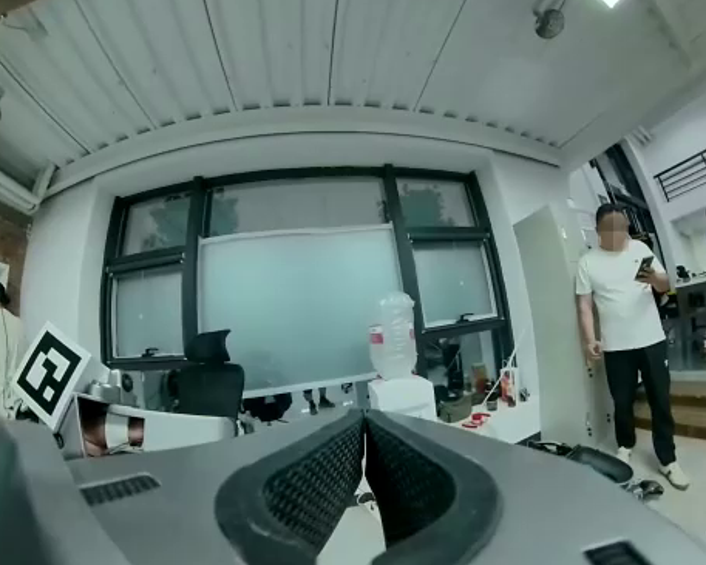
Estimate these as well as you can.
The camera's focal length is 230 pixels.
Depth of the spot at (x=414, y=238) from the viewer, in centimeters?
I'd estimate 190.8 centimeters.

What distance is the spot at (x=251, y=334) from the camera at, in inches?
Estimated at 64.8 inches.

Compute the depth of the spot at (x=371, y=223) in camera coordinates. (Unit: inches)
78.7 inches from the camera.

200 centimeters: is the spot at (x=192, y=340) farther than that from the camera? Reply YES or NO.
NO.

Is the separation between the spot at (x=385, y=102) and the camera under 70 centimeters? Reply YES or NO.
NO.

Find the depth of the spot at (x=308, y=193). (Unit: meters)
About 1.986 meters.

